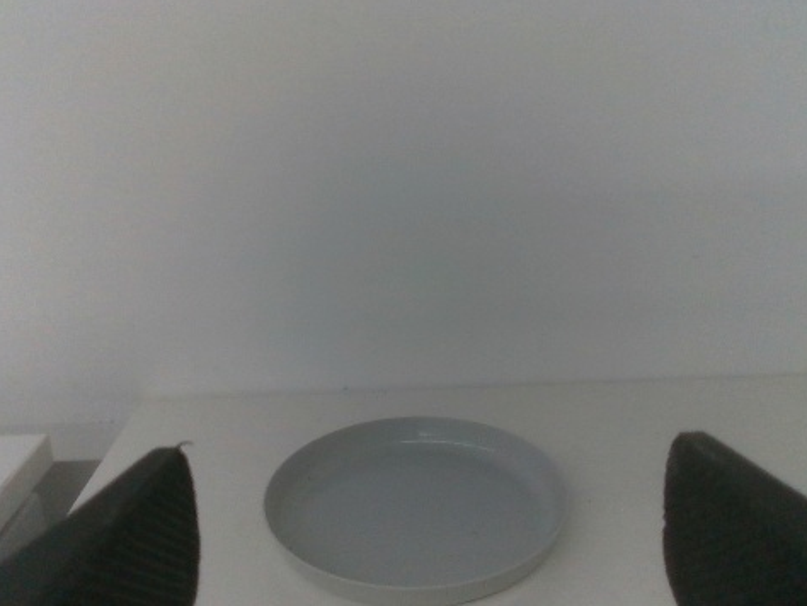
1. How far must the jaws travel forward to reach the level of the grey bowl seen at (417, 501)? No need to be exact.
31 centimetres ahead.
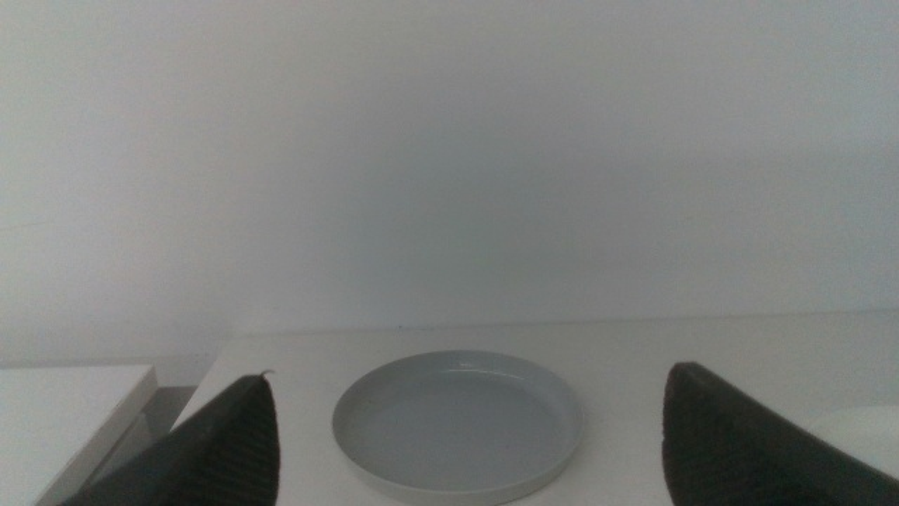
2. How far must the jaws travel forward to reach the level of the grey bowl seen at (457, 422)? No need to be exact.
30 centimetres ahead.
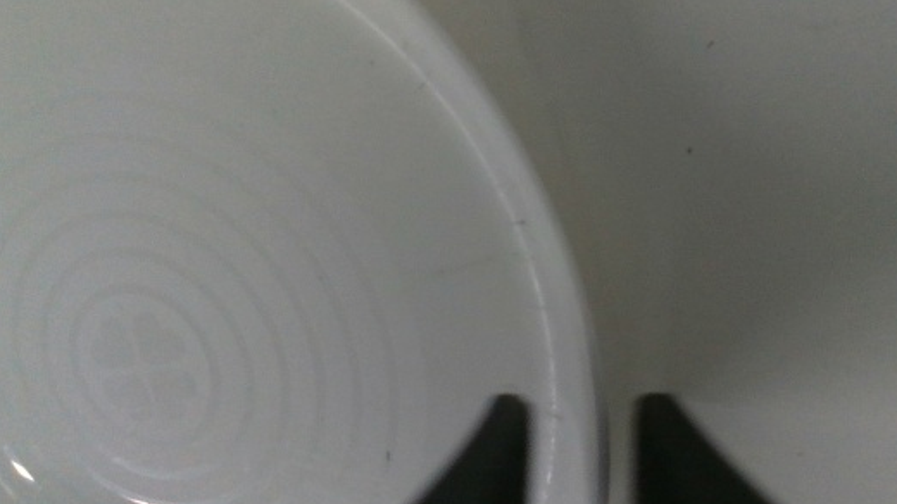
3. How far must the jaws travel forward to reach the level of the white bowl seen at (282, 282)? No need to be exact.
2 centimetres ahead.
